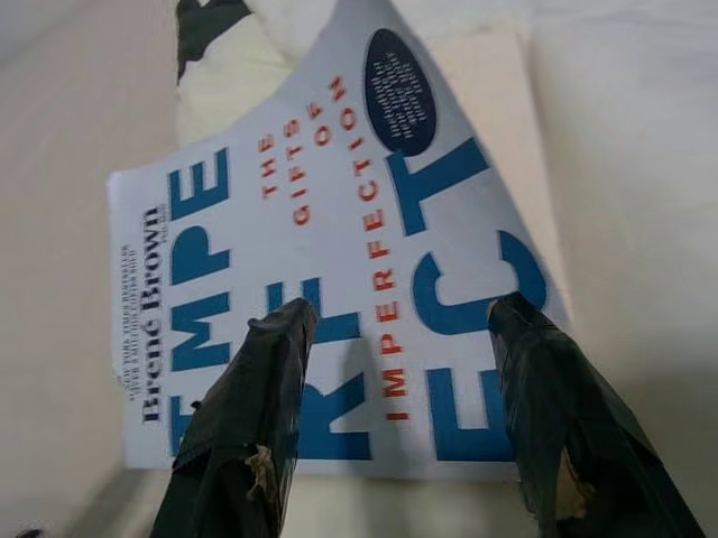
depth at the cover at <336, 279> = 14.7cm
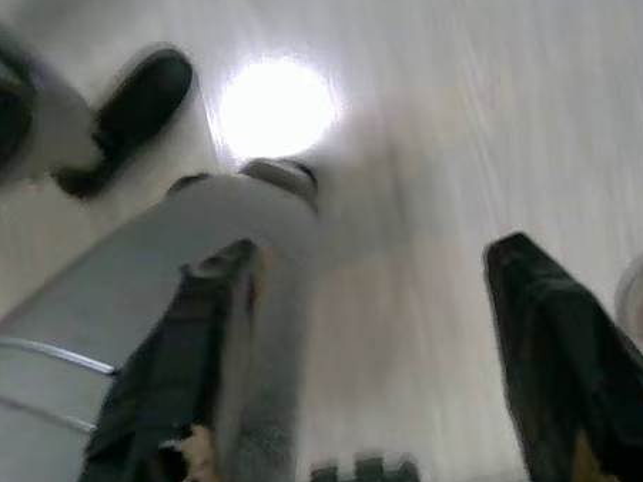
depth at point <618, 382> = 6.9cm
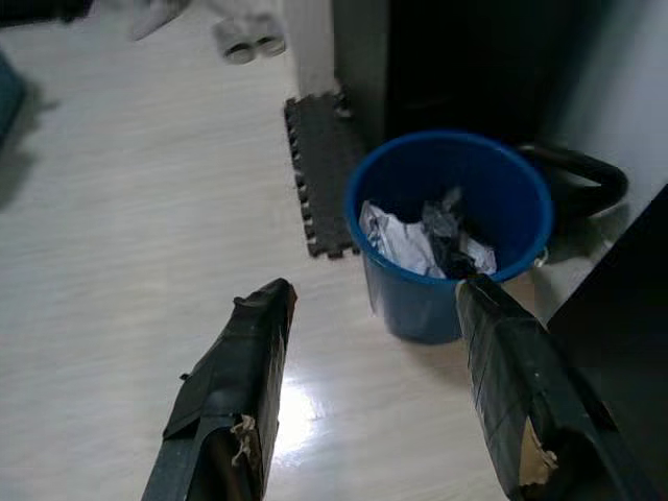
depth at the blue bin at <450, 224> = 70.8cm
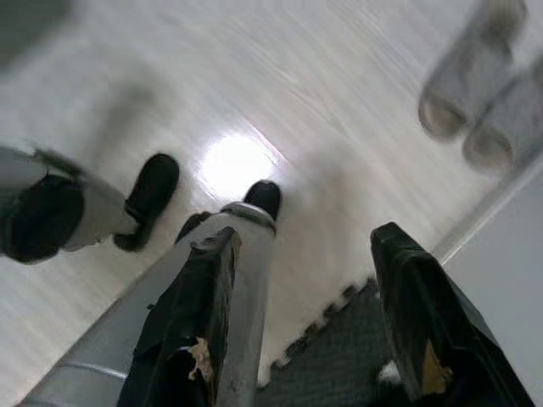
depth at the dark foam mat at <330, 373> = 62.0cm
